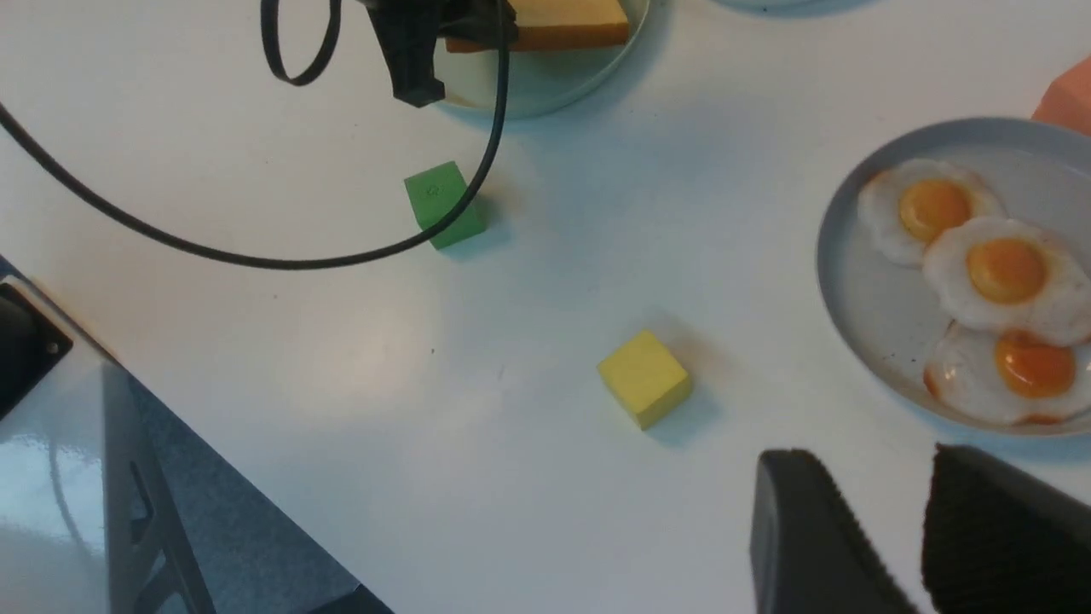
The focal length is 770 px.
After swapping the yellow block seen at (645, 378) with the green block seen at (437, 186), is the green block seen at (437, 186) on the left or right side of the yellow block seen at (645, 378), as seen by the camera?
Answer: right
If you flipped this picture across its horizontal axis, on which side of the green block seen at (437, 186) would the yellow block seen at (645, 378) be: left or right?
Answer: right
